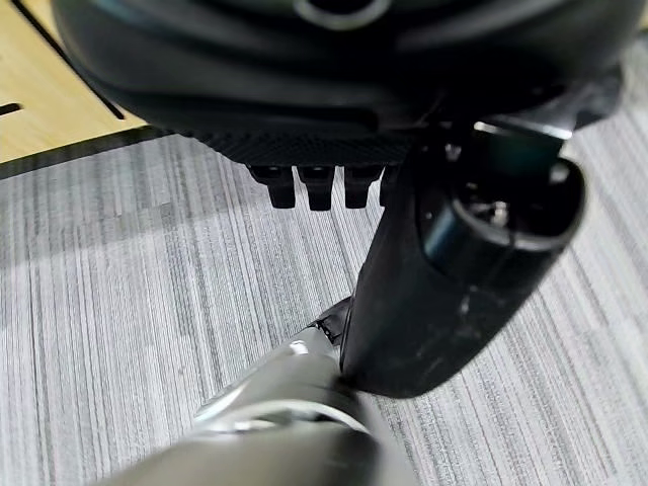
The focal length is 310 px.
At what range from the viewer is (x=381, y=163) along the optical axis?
78 mm

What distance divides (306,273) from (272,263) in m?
0.071

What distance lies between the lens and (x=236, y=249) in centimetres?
62.9

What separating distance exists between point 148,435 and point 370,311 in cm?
65.7

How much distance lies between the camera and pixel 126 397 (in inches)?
21.99

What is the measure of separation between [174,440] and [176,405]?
0.186ft

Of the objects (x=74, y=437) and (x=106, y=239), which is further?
(x=106, y=239)

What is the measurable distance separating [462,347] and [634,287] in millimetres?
779

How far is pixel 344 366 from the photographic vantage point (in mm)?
98

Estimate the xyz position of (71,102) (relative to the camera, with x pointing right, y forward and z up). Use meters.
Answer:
(-0.457, 0.519, 0.262)

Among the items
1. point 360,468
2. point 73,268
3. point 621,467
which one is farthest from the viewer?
point 73,268

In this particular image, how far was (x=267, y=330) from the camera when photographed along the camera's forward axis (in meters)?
0.588

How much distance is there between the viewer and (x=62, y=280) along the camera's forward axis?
2.010 feet

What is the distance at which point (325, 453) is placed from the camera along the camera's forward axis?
0.440 feet

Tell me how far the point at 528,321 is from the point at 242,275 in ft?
1.837

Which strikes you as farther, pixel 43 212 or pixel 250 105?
pixel 43 212

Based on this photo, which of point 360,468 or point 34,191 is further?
point 34,191

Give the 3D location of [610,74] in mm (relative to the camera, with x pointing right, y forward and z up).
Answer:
(41, 46, 28)

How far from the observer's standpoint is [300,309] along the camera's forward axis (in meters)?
0.598

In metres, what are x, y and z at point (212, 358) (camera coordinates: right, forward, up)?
(-0.238, 0.575, -0.191)

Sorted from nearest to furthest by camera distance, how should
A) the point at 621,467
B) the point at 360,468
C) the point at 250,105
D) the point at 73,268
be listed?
1. the point at 250,105
2. the point at 360,468
3. the point at 621,467
4. the point at 73,268

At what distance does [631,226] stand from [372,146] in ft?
2.722

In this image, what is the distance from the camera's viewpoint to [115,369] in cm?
57.1
